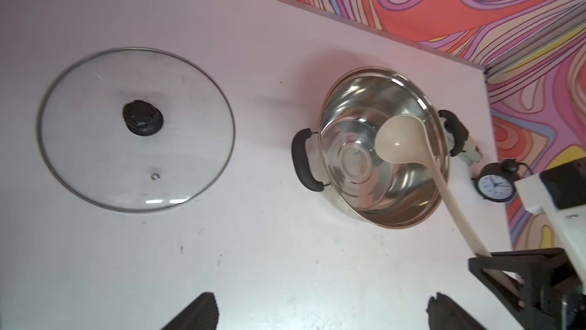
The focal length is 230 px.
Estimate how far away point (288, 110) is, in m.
0.452
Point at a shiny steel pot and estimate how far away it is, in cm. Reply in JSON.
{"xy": [388, 193], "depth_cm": 50.1}
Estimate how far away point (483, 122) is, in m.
0.692
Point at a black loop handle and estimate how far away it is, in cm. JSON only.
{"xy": [298, 151], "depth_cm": 31.5}
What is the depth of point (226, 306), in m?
0.354
